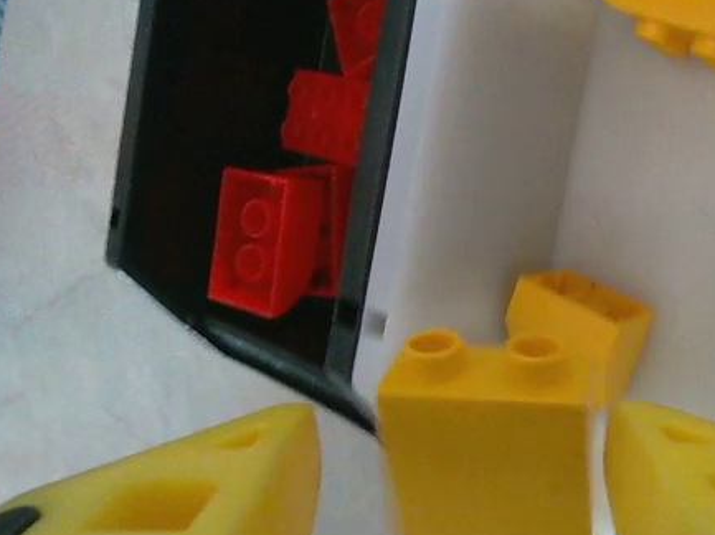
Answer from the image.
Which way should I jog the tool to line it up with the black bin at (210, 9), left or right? Easy: left.
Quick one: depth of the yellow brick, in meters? 0.091 m from the camera.
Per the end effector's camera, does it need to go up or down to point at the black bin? Head up to aim at the black bin.
